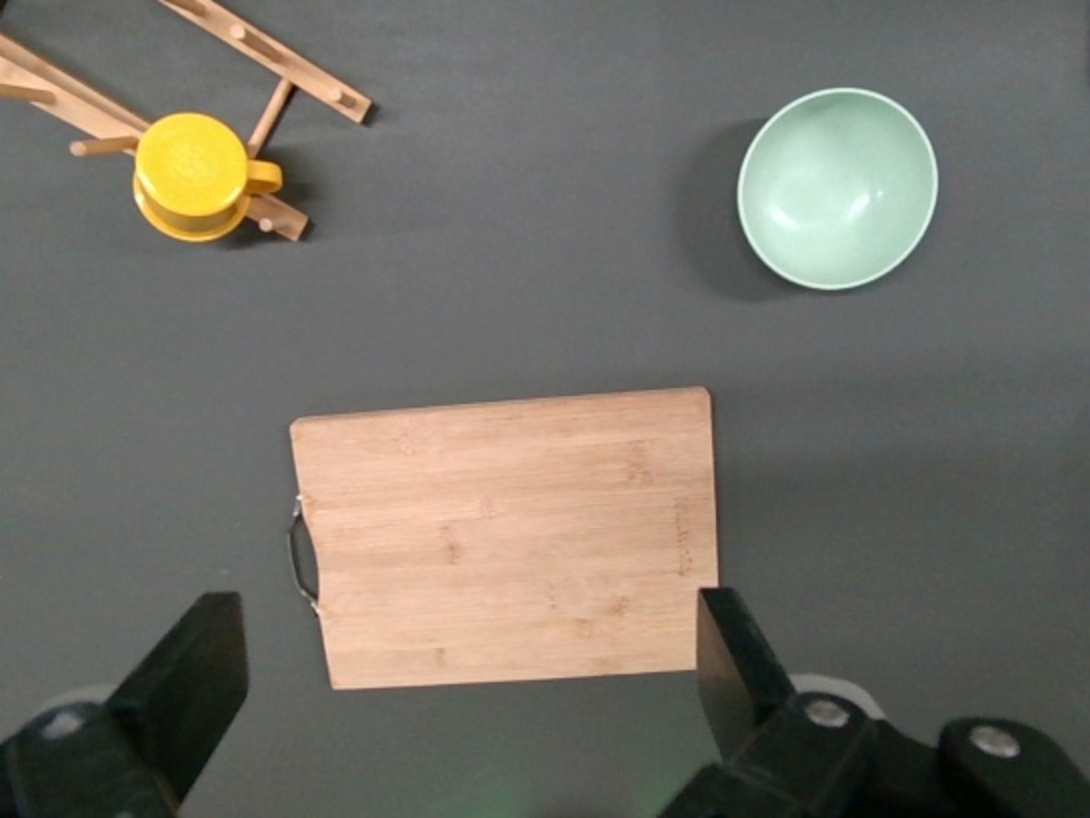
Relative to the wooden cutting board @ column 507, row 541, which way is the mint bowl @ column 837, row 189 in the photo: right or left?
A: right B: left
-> A
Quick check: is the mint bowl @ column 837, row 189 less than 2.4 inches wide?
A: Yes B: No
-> B
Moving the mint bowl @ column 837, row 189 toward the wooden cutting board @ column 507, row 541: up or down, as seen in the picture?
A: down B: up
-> A
